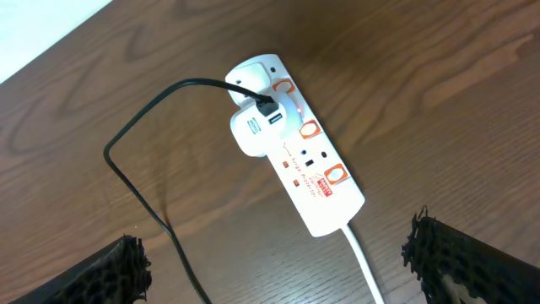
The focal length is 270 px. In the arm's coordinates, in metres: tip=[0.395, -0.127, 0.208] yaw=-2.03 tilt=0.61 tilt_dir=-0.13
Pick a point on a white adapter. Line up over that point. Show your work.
White adapter: at (251, 133)
Where the gripper would land: (310, 210)
Gap right in the picture ≈ -0.053 m
Gap up in the picture ≈ 0.075 m
Picture right, in the arm's axes = (cos(yaw), sin(yaw)) = (cos(-2.03), sin(-2.03)) = (-0.443, -0.896)
Picture up, in the arm's axes = (-sin(yaw), cos(yaw)) = (0.896, -0.443)
Move = gap right × picture right + gap up × picture up = -0.053 × (-0.443, -0.896) + 0.075 × (0.896, -0.443) = (0.091, 0.014) m
New position = tip + move = (0.395, -0.127) + (0.091, 0.014) = (0.486, -0.113) m
Length of the move = √(0.091² + 0.014²) = 0.092 m
Lined up before moving (within 0.02 m)? 0.092 ≥ 0.02, so no
